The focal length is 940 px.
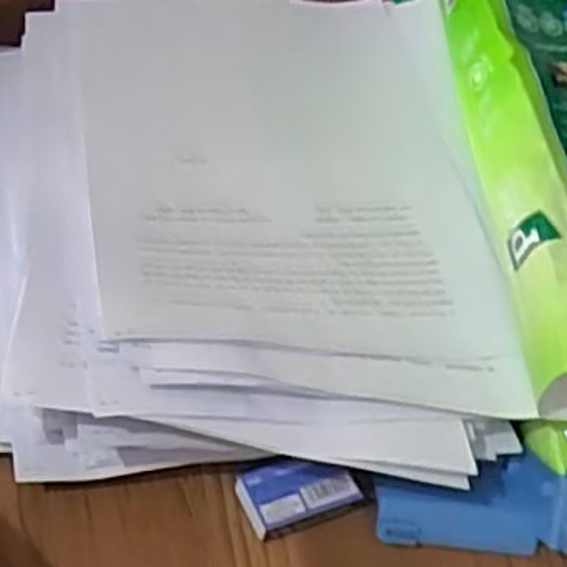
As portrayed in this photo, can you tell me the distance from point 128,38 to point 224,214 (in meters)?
0.182

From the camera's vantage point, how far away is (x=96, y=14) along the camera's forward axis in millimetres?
625

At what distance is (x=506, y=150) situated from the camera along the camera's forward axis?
1.613 feet

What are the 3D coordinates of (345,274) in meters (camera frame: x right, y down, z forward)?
(0.030, -0.005, 0.494)

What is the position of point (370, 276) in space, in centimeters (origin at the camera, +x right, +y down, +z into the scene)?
(4.3, -0.4, 49.6)

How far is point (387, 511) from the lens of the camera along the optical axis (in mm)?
449

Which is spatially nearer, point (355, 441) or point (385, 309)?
point (355, 441)

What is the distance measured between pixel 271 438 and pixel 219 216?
13.6 cm

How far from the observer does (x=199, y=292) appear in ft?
1.488

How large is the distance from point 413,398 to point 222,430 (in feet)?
0.312

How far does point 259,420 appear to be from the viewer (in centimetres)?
41.9

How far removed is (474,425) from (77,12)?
37.7 cm

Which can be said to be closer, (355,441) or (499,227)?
(355,441)

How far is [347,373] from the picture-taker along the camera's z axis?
446mm

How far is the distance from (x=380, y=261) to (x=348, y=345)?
65 mm

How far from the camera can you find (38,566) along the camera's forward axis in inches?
16.02

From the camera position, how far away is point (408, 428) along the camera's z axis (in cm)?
43.9

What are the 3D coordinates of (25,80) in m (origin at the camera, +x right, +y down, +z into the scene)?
(-0.167, -0.132, 0.589)

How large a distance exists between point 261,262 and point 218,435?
10.8cm

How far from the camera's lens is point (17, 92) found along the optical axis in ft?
1.890
